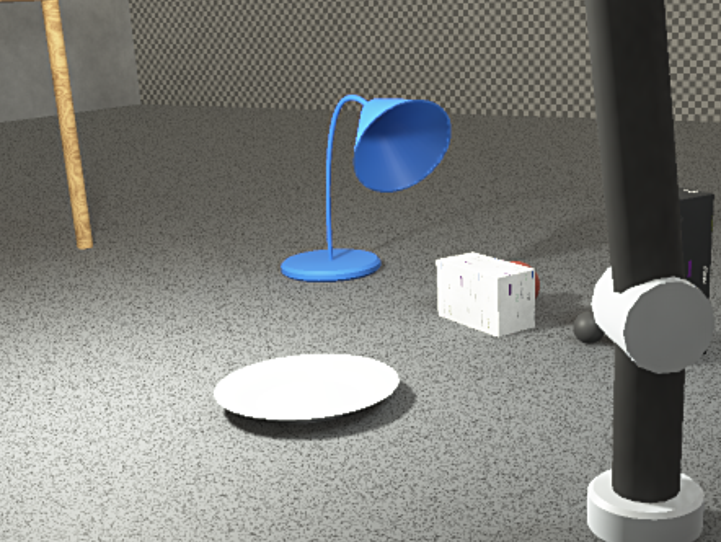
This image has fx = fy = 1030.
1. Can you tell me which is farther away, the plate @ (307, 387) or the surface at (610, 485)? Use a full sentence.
Ranking the plate @ (307, 387) and the surface at (610, 485) by depth, the farther comes out as the plate @ (307, 387).
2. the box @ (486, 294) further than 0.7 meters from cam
Yes
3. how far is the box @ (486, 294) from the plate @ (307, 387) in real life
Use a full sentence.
The plate @ (307, 387) and the box @ (486, 294) sit about 0.284 meters from each other.
